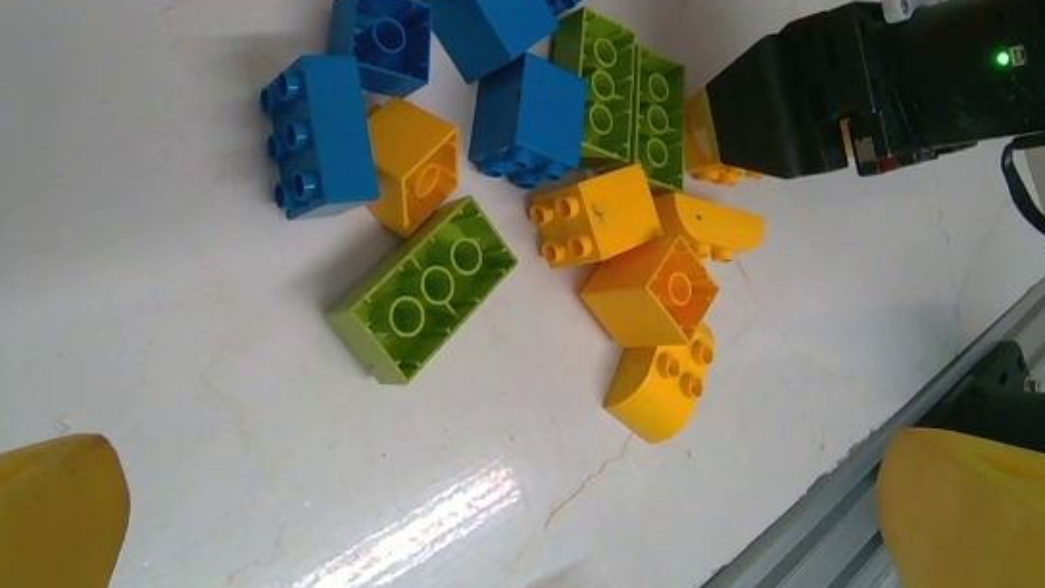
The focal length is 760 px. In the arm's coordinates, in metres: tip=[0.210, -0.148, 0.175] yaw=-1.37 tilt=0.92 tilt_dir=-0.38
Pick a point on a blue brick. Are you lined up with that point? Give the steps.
Blue brick: pixel (314, 104)
Where the gripper would land, going straight down: (175, 437)
Offset right in the picture ~ 0.023 m
Offset up in the picture ~ 0.098 m
Picture right, in the arm's axes = (cos(yaw), sin(yaw)) = (cos(-1.37), sin(-1.37)) = (0.199, -0.980)
Picture up, in the arm's axes = (-sin(yaw), cos(yaw)) = (0.980, 0.199)
Move = offset right * picture right + offset up * picture up = 0.023 * (0.199, -0.980) + 0.098 * (0.980, 0.199) = (0.101, -0.003) m
Target = tip + move = (0.210, -0.148) + (0.101, -0.003) = (0.311, -0.151) m
Distance to move = sqrt(0.101**2 + (-0.003)**2) = 0.101 m
Lined up (within 0.02 m)? 0.101 >= 0.02, so no
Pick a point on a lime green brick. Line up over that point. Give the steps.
Lime green brick: pixel (659, 77)
Where the gripper would land, going straight down: (175, 437)
Offset right in the picture ~ 0.193 m
Offset up in the picture ~ 0.154 m
Picture right, in the arm's axes = (cos(yaw), sin(yaw)) = (cos(-1.37), sin(-1.37)) = (0.199, -0.980)
Picture up, in the arm's axes = (-sin(yaw), cos(yaw)) = (0.980, 0.199)
Move = offset right * picture right + offset up * picture up = 0.193 * (0.199, -0.980) + 0.154 * (0.980, 0.199) = (0.189, -0.158) m
Target = tip + move = (0.210, -0.148) + (0.189, -0.158) = (0.399, -0.306) m
Distance to move = sqrt(0.189**2 + (-0.158)**2) = 0.246 m
Lined up to begin with (within 0.02 m)? 0.246 >= 0.02, so no
